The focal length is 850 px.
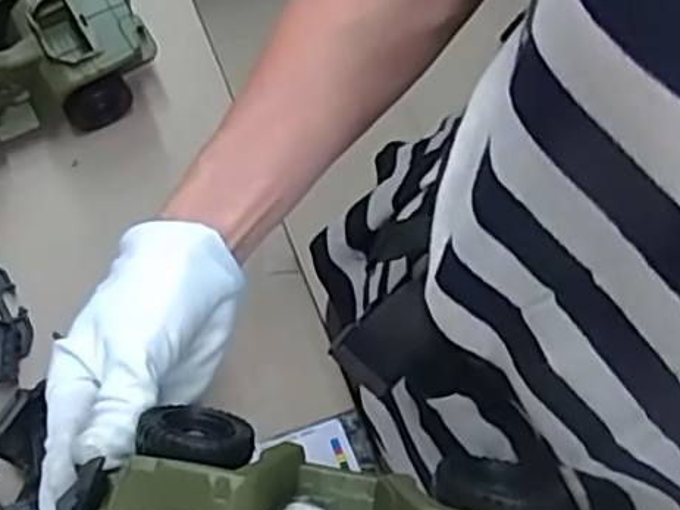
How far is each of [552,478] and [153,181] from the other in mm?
353

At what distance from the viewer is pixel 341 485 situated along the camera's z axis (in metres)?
0.320

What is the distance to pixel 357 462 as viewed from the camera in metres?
0.525

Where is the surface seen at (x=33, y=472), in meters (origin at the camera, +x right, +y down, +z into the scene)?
(-0.179, 0.127, 0.475)

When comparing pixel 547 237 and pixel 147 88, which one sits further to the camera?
pixel 147 88

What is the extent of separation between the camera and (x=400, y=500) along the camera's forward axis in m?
0.298

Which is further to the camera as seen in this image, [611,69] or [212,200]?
[212,200]

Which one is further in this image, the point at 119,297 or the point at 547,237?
the point at 119,297

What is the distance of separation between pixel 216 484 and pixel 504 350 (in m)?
0.113

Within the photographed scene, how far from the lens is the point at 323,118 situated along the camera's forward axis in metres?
0.402

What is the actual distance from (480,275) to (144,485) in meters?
0.135

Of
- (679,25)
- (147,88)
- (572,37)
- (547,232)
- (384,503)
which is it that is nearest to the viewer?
(679,25)

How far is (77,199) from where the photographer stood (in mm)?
560

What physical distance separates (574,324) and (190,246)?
16.8 centimetres

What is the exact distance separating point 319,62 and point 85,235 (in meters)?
0.237

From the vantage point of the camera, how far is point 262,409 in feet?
2.230

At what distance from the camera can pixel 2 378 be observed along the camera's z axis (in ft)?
1.606

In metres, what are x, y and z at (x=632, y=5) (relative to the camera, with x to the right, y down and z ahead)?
(0.065, -0.057, 0.210)

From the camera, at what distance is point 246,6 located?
1.508m

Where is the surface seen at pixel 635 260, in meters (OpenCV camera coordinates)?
(0.076, 0.002, 0.240)

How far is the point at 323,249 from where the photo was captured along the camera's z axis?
0.503 m

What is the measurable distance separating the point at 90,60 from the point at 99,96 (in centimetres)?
3.0

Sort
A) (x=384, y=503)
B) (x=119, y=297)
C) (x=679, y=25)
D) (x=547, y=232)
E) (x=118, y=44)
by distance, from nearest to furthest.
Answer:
(x=679, y=25) < (x=547, y=232) < (x=384, y=503) < (x=119, y=297) < (x=118, y=44)
